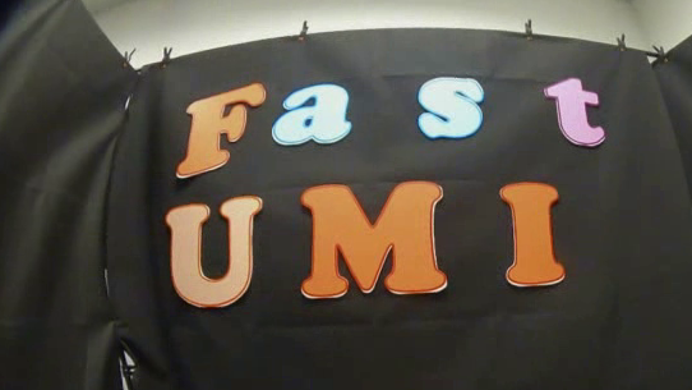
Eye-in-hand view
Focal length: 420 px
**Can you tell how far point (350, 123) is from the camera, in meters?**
1.267 meters

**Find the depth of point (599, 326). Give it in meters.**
0.972 meters

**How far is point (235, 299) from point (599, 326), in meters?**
1.065 meters

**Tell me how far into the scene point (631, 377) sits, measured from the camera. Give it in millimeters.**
900 millimeters

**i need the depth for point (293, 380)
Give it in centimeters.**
106.6 centimeters

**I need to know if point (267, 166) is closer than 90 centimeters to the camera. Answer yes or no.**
no

